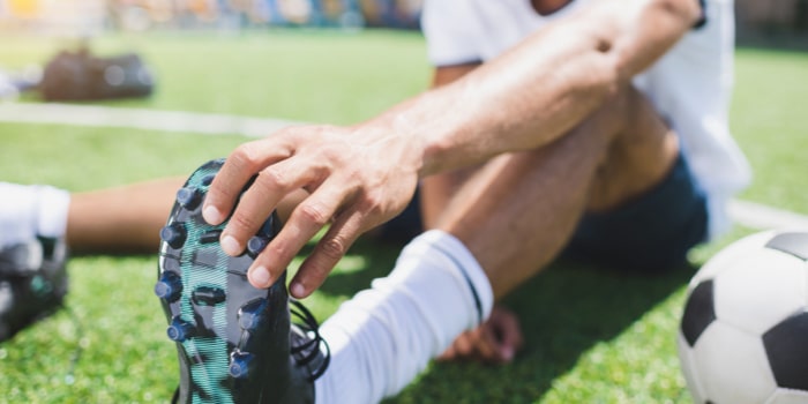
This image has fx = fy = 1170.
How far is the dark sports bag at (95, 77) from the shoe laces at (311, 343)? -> 3.22 m
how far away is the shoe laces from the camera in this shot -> 1.23 m
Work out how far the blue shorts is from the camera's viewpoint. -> 1.76 m
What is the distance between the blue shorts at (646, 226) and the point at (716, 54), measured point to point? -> 0.28 m
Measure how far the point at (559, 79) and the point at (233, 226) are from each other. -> 0.46 m
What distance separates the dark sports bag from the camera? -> 4.23 m
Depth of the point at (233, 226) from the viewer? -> 1.09 m
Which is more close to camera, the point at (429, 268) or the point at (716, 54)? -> the point at (429, 268)
